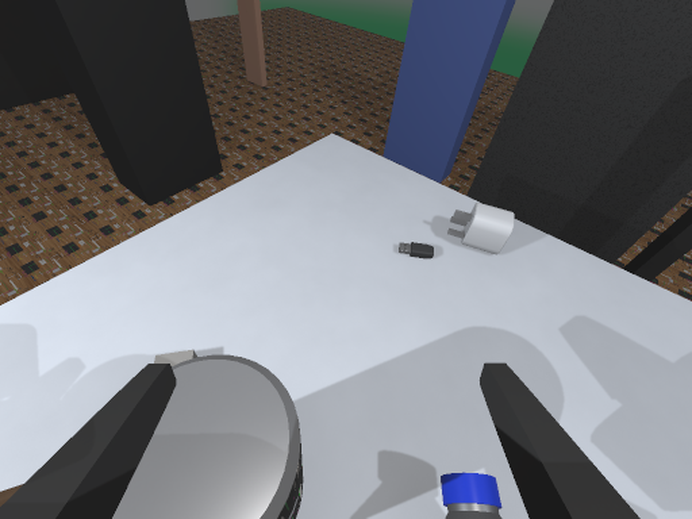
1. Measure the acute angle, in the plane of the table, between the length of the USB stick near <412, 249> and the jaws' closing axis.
7°
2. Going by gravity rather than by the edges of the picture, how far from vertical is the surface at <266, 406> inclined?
90°
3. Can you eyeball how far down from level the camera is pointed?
48°
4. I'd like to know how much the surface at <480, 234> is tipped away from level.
89°
